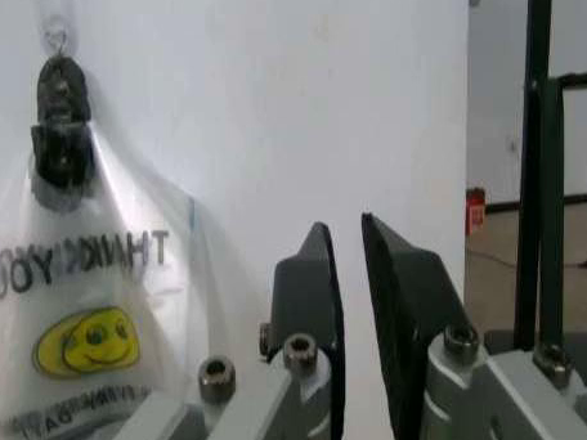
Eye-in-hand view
Query: Which one is closer up, pixel column 164, row 371 or pixel column 551, row 291?
Result: pixel column 164, row 371
Query: I want to know how far pixel column 439, row 158 is from the camera. [centimetres] Roughly is fine.
Result: 56 cm
Query: Which has more distance from the camera: pixel column 422, row 176 or pixel column 98, row 137?
Result: pixel column 422, row 176
Query: So how far away from us is pixel column 380, row 153 in this picture in centimetres? Roughly is fine.
Result: 55 cm
Query: Along the viewing direction, how far away is pixel column 5, row 152 in centimetres? Roughly is fine.
Result: 50 cm
Query: Compute the norm of the vector from pixel column 551, row 291 to pixel column 422, row 176. [centimetres] Roughly is fine.
Result: 53 cm
